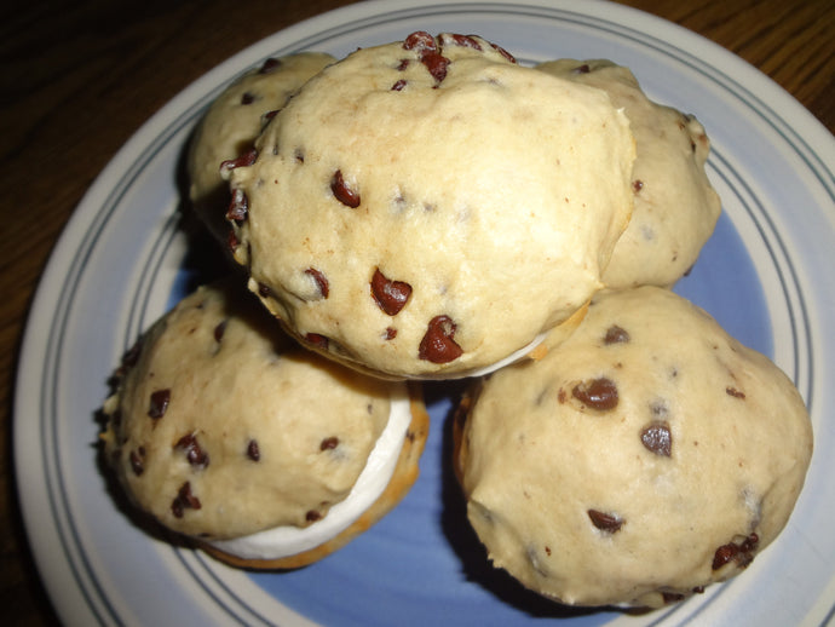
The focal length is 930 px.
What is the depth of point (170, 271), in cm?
25.0
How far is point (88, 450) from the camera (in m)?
0.231
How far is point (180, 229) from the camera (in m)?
0.254
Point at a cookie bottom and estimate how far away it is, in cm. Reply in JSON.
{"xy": [369, 515], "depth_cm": 21.0}
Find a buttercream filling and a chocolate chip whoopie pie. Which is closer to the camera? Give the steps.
Buttercream filling: pixel (343, 508), depth ≈ 20.4 cm
Chocolate chip whoopie pie: pixel (431, 206), depth ≈ 15.3 cm
Comparison: 15.3 < 20.4
Answer: chocolate chip whoopie pie
